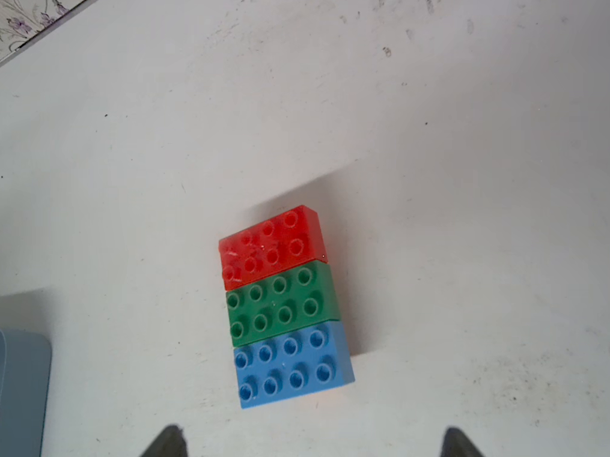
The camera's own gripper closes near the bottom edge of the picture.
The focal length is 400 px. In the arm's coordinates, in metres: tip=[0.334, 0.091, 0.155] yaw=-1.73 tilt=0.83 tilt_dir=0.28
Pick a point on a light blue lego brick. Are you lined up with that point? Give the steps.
Light blue lego brick: pixel (294, 365)
Spot straight below the gripper: (415, 387)
Offset right in the picture ≈ -0.056 m
Offset up in the picture ≈ 0.011 m
Picture right, in the arm's axes = (cos(yaw), sin(yaw)) = (cos(-1.73), sin(-1.73)) = (-0.159, -0.987)
Picture up, in the arm's axes = (-sin(yaw), cos(yaw)) = (0.987, -0.159)
Move = offset right × picture right + offset up × picture up = -0.056 × (-0.159, -0.987) + 0.011 × (0.987, -0.159) = (0.020, 0.054) m
Goal = tip + move = (0.334, 0.091) + (0.020, 0.054) = (0.354, 0.145) m
Length of the move = √(0.020² + 0.054²) = 0.058 m
Lined up (within 0.02 m)? 0.058 ≥ 0.02, so no
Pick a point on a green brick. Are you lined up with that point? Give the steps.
Green brick: pixel (285, 302)
Spot straight below the gripper: (415, 387)
Offset right in the picture ≈ -0.063 m
Offset up in the picture ≈ 0.043 m
Picture right, in the arm's axes = (cos(yaw), sin(yaw)) = (cos(-1.73), sin(-1.73)) = (-0.159, -0.987)
Picture up, in the arm's axes = (-sin(yaw), cos(yaw)) = (0.987, -0.159)
Move = offset right × picture right + offset up × picture up = -0.063 × (-0.159, -0.987) + 0.043 × (0.987, -0.159) = (0.052, 0.055) m
Goal = tip + move = (0.334, 0.091) + (0.052, 0.055) = (0.386, 0.146) m
Length of the move = √(0.052² + 0.055²) = 0.076 m
Lined up (within 0.02 m)? 0.076 ≥ 0.02, so no
